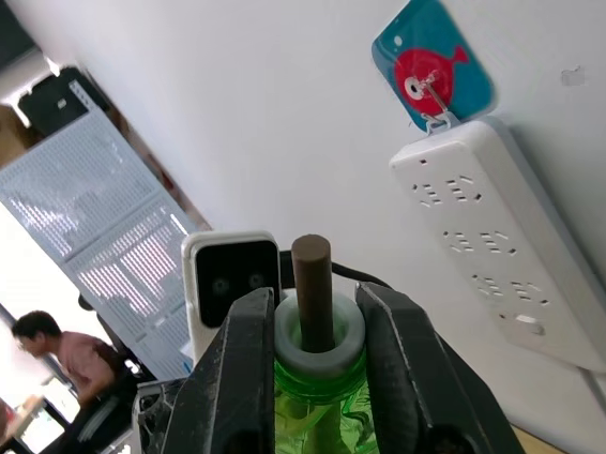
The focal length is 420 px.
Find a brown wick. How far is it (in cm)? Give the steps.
Location: (314, 291)
Opposite edges: (309, 234), (317, 352)
Span in pixels = √((317 - 309)² + (352 - 234)²) = 118 px
True span ≈ 2.5 cm
Depth = focal length · true span / span in pixels = 420 · 2.5 / 118 = 8.9 cm
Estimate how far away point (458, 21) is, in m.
0.211
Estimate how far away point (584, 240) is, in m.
0.239
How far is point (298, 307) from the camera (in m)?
0.094
